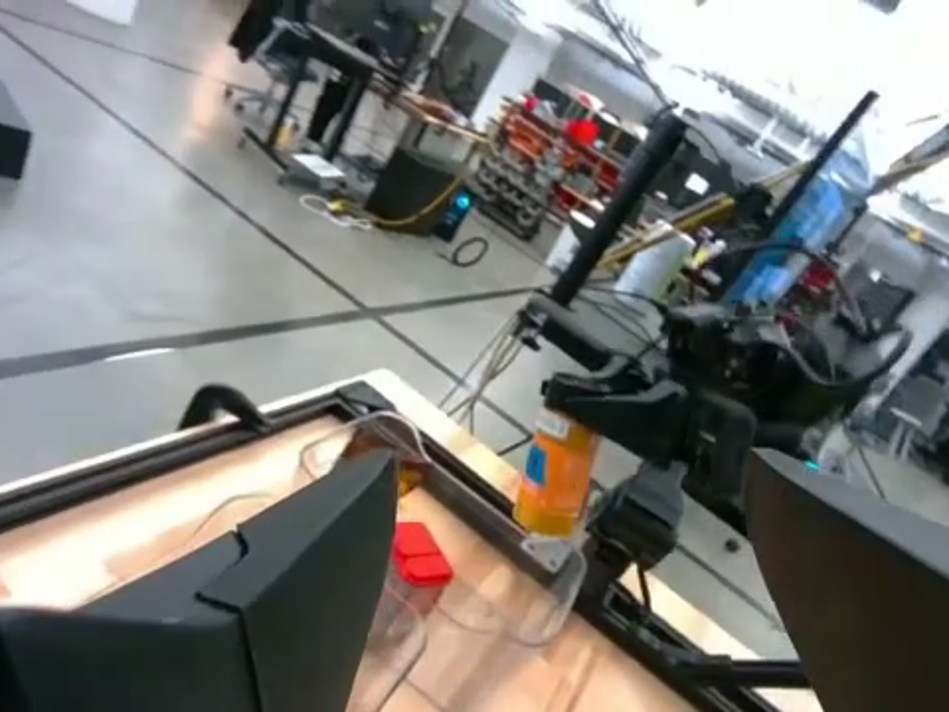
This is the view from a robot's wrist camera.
Prompt: Robot, how far forward along the tool axis is the jar @ (554, 481) from your fingertips (centimeters)?
Response: The jar @ (554, 481): 30.8 centimetres.

Prompt: In the gripper's own coordinates, how far up or down is the jar @ (554, 481) from its approach axis (centimeters)?
Response: Nudge it 18.3 centimetres down.

